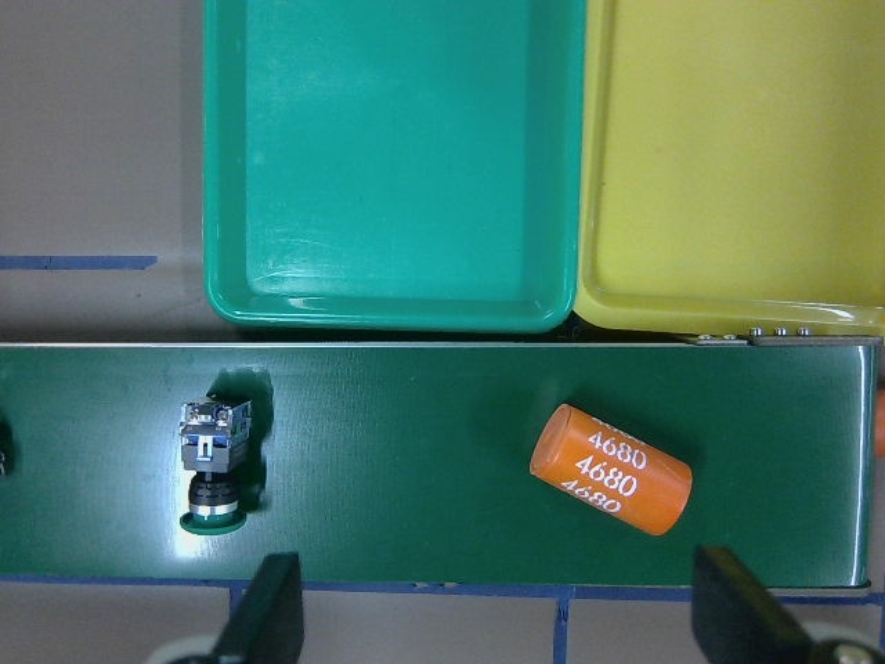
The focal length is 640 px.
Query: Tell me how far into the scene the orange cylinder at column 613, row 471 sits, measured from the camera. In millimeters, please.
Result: around 364 millimeters
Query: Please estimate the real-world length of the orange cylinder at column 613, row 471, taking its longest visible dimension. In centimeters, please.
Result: around 8.9 centimeters
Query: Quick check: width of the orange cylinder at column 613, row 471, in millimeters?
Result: around 46 millimeters
